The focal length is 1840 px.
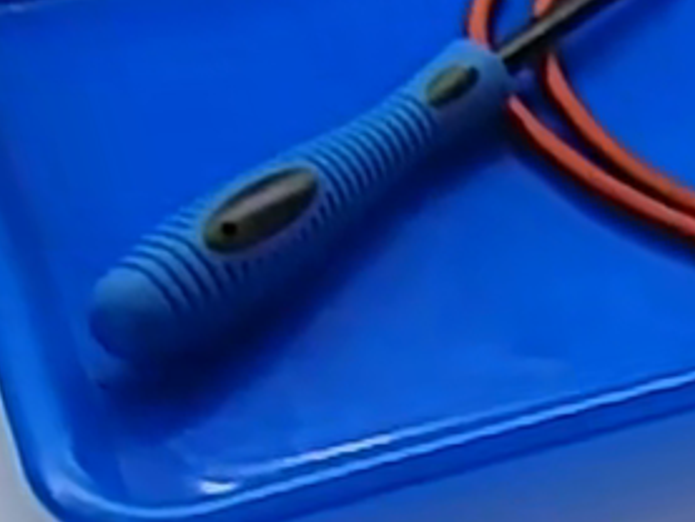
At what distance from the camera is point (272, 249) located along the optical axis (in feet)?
1.426

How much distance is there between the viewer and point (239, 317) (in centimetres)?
42.7

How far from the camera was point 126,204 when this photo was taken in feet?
1.824

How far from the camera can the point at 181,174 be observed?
575mm

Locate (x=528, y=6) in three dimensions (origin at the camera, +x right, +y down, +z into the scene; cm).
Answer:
(5.4, -7.7, 55.5)

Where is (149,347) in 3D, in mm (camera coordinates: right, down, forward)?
(-44, 19, 417)

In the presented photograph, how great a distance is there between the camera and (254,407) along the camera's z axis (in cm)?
42.5

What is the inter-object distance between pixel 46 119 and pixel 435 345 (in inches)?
6.33

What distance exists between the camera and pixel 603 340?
44.4 centimetres

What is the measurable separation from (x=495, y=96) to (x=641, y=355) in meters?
0.089

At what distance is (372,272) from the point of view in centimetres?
46.0

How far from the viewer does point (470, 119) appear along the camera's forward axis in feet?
1.586

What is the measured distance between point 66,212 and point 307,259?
12.2 centimetres

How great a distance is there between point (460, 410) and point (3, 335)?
10.3 centimetres

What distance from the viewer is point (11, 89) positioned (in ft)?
1.778

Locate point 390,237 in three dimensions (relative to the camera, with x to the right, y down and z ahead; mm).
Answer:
(11, -6, 468)
